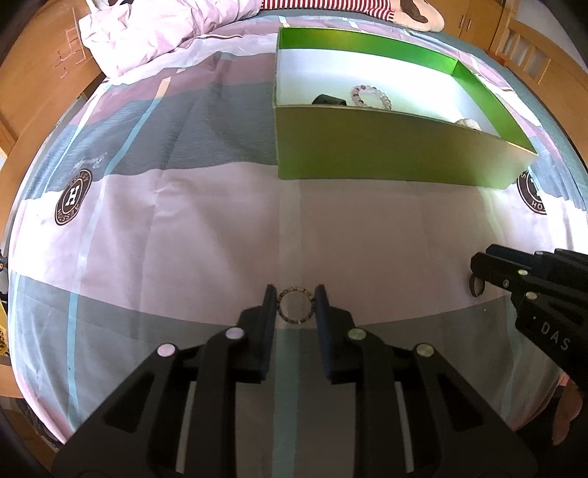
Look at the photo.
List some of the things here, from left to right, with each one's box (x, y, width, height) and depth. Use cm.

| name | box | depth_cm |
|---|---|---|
| green box | [273, 28, 264, 161] | 14.2 |
| white round object | [455, 118, 26, 13] | 16.9 |

